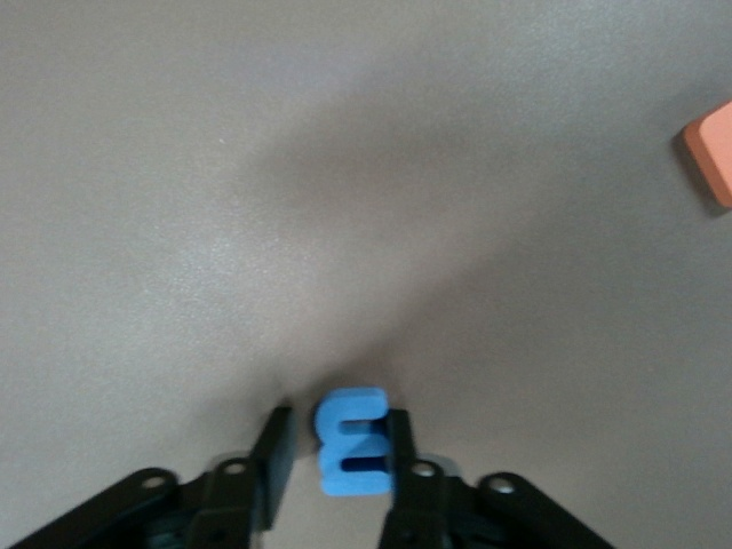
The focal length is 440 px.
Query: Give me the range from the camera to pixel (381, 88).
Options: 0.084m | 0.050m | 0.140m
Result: 0.140m
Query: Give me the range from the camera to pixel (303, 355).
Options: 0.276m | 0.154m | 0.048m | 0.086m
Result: 0.154m
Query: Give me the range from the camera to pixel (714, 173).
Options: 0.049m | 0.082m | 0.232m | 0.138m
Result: 0.138m
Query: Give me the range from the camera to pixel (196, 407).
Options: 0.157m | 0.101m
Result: 0.157m
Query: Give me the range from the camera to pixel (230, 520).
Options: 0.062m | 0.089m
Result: 0.089m
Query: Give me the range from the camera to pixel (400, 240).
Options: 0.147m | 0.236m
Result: 0.147m
